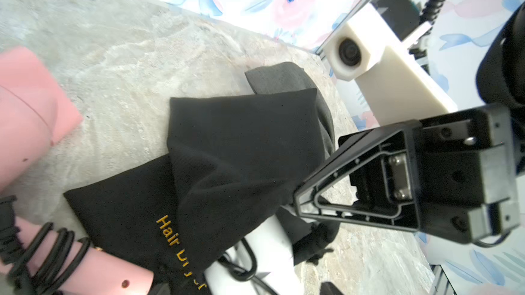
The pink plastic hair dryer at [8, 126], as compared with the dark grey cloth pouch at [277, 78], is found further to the left in the image.
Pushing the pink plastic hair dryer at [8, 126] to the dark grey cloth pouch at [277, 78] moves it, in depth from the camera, farther
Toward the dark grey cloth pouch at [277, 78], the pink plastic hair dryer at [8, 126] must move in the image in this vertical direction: up.
